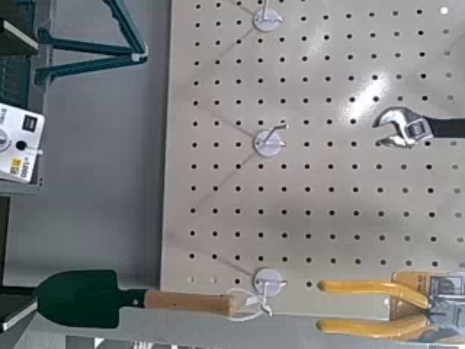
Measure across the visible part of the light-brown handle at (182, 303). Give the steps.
True size ≈ 8.7 cm
Endpoints: (145, 301), (234, 306)
Size in pixels = sqrt((234 - 145)^2 + (306 - 301)^2) = 89 px
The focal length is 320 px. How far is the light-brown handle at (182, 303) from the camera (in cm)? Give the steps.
Depth = focal length * true size / size in pixels = 320 * 8.7 / 89 = 31.3 cm
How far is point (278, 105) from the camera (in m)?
0.41
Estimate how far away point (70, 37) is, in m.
0.51
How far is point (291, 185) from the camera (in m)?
0.40
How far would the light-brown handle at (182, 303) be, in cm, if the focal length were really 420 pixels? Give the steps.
Depth = focal length * true size / size in pixels = 420 * 8.7 / 89 = 41.1 cm
